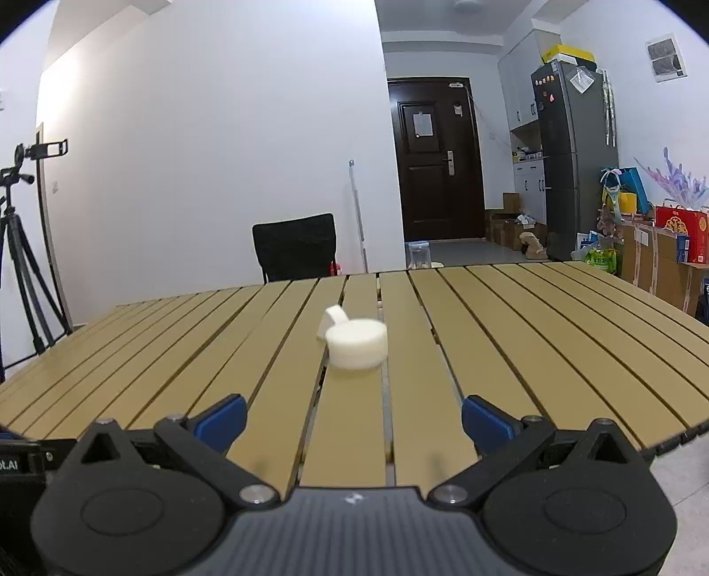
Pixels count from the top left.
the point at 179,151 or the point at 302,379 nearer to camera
The point at 302,379.
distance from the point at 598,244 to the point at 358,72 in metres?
2.01 meters.
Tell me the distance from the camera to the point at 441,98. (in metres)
3.27 meters.
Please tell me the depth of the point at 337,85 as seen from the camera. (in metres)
1.46 meters.
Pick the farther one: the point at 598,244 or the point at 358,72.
The point at 598,244.
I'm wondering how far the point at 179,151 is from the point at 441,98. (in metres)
3.18 meters.
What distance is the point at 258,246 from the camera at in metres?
1.34 meters.
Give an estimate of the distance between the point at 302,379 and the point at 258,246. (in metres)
1.16 meters.
